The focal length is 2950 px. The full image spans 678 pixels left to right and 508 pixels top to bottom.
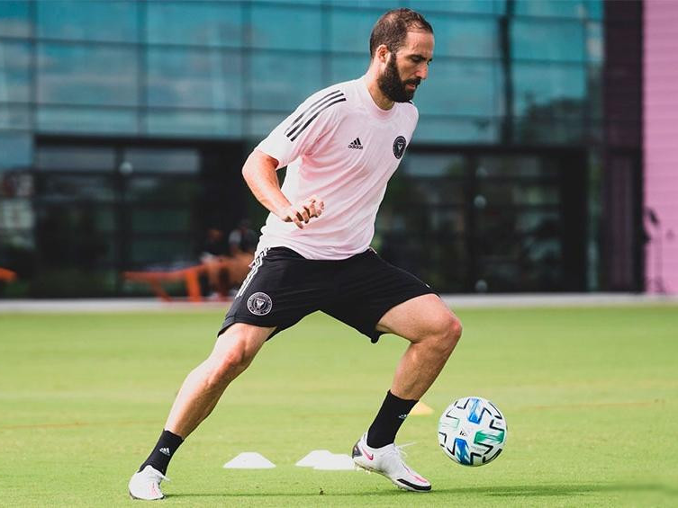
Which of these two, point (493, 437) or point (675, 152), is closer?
point (493, 437)

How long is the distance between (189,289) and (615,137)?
13.6 meters

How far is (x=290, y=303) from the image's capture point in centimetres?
1411

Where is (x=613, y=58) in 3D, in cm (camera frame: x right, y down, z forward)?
(677, -482, 7263)

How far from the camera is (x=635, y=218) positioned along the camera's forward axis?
73.6 metres

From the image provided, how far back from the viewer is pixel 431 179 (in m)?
71.6

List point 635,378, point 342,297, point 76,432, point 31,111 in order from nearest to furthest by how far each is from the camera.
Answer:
point 342,297, point 76,432, point 635,378, point 31,111

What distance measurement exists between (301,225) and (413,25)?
5.11ft

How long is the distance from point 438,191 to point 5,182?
38.2 ft

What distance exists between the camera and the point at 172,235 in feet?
222

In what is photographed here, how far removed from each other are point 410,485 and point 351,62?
55705mm

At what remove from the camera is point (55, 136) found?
6587cm

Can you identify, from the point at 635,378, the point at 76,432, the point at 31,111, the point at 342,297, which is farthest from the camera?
the point at 31,111

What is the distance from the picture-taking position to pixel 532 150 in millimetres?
72772

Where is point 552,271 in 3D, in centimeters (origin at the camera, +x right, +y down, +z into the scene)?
(526, 44, 7264)

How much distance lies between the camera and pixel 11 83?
65568 mm

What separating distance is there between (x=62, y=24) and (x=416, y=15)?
5240 centimetres

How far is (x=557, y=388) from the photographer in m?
25.4

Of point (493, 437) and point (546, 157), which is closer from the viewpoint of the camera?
point (493, 437)

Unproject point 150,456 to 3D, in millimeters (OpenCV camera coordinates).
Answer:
(-879, 947, 13782)

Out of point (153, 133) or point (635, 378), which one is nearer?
point (635, 378)

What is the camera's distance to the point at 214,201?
6859 cm

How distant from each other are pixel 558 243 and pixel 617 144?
2902 millimetres
